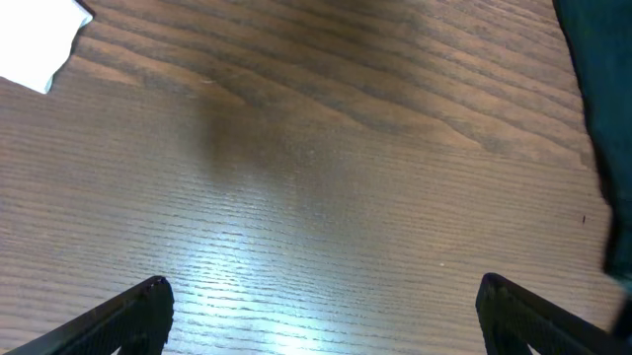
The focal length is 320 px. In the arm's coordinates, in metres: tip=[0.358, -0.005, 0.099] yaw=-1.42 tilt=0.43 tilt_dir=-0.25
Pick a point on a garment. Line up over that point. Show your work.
Garment: pixel (595, 21)
Going straight down, the gripper lands at: (287, 221)
Offset right in the picture ≈ 0.214 m
Offset up in the picture ≈ 0.136 m
Picture right, in the arm's axes = (cos(yaw), sin(yaw)) = (cos(-1.42), sin(-1.42)) = (0.150, -0.989)
Picture up, in the arm's axes = (-sin(yaw), cos(yaw)) = (0.989, 0.150)
Move = offset right × picture right + offset up × picture up = 0.214 × (0.150, -0.989) + 0.136 × (0.989, 0.150) = (0.167, -0.191) m
Target = tip + move = (0.358, -0.005) + (0.167, -0.191) = (0.525, -0.196) m
Length of the move = √(0.167² + (-0.191)²) = 0.254 m
Lined up before the move (within 0.02 m)? 0.254 ≥ 0.02, so no
